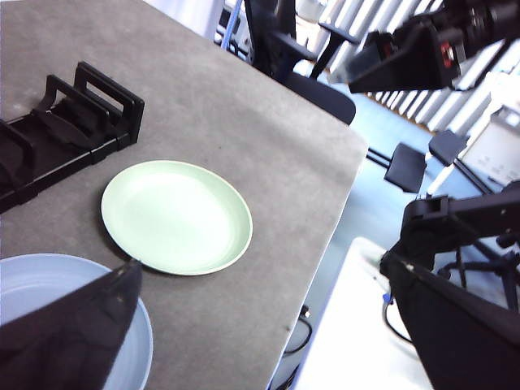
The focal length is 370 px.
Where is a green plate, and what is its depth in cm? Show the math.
Pixel: (176, 216)
Edges: (101, 199), (251, 237)
Apparent size = sqrt((251 - 101)^2 + (237 - 199)^2) = 155 px
Actual size ≈ 20.0 cm
Distance = focal length * actual size / apparent size = 370 * 20.0 / 155 = 47.7 cm
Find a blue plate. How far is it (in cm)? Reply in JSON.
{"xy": [49, 284], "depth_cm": 38.1}
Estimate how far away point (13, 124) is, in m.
0.499
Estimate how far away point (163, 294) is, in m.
0.431
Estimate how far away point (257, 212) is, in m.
0.588
